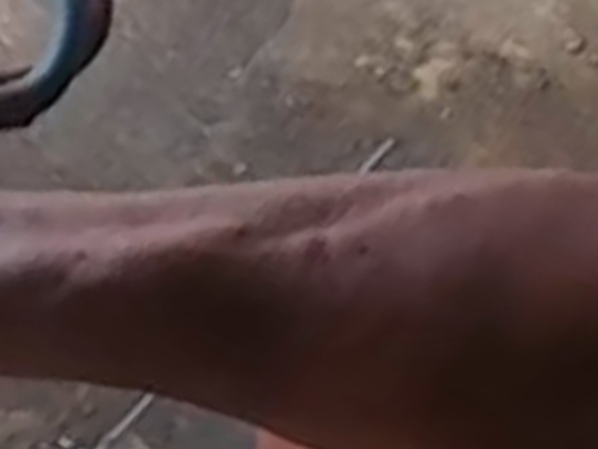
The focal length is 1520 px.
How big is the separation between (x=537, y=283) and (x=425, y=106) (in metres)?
0.55

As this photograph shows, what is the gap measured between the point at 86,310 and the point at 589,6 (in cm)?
63.9

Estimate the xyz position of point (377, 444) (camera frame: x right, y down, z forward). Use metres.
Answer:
(0.021, 0.059, 0.406)

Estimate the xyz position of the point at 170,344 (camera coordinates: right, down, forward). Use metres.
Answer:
(-0.032, 0.030, 0.388)

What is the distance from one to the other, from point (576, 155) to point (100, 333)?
0.57 metres

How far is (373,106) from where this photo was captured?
0.93 m

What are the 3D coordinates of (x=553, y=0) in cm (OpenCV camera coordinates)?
(16.1, -14.2, 95.8)

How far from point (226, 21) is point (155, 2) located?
0.05 m

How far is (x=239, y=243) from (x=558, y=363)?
0.289 feet

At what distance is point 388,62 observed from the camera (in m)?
0.94

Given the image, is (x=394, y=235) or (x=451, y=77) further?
(x=451, y=77)

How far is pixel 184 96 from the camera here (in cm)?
94.4

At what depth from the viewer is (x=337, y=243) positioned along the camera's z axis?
1.276 feet

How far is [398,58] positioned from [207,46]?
0.12m

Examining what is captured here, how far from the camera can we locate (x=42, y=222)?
386 millimetres

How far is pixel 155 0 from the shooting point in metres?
0.98

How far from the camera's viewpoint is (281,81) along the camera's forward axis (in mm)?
947

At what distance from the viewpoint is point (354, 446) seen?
409 mm

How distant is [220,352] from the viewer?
15.37 inches
